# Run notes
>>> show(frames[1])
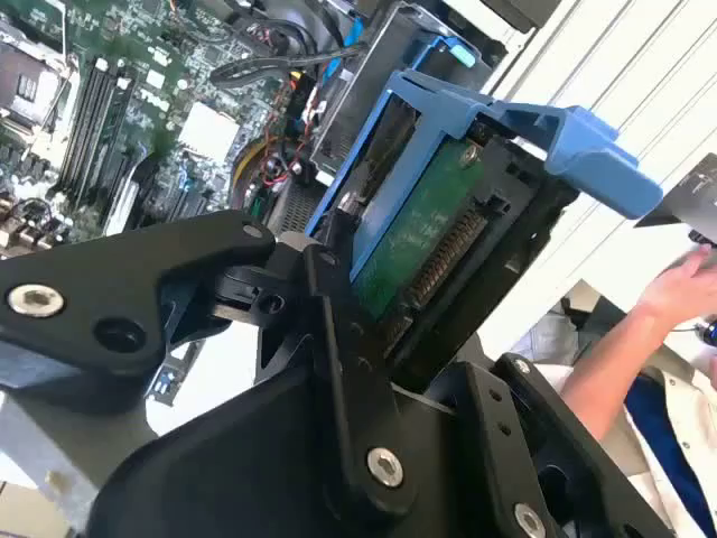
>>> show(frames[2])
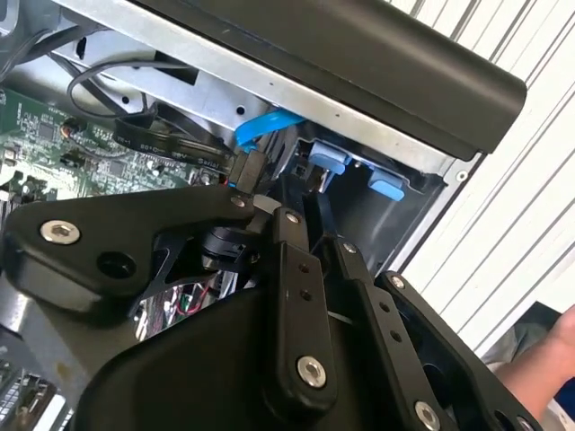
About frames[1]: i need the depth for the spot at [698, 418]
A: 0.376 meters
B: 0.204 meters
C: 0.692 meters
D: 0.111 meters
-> C
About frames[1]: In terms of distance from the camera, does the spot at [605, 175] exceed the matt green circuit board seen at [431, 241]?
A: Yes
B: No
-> B
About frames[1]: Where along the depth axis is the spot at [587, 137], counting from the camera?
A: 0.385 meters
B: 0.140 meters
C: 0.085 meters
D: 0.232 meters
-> C
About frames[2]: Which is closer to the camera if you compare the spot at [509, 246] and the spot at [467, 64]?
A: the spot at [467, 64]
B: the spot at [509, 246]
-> A
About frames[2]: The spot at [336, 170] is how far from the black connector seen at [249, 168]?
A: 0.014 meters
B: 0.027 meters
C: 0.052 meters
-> C
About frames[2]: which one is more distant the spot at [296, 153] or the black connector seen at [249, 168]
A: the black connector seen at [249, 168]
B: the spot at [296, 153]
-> B
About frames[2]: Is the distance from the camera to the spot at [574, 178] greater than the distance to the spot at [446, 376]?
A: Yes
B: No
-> A
